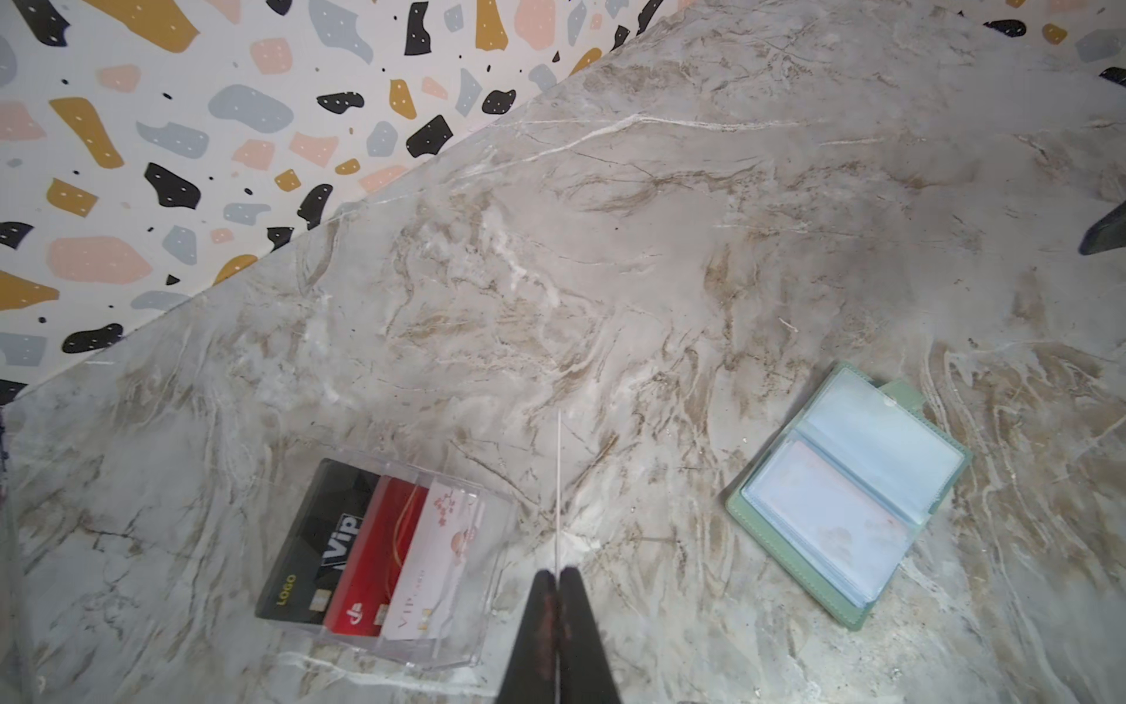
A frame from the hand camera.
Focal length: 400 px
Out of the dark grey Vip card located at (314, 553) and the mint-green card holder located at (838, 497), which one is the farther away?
The mint-green card holder.
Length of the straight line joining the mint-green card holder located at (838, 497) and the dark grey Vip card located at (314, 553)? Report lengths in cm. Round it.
35 cm.
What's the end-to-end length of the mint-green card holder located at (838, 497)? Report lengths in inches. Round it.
6 in.
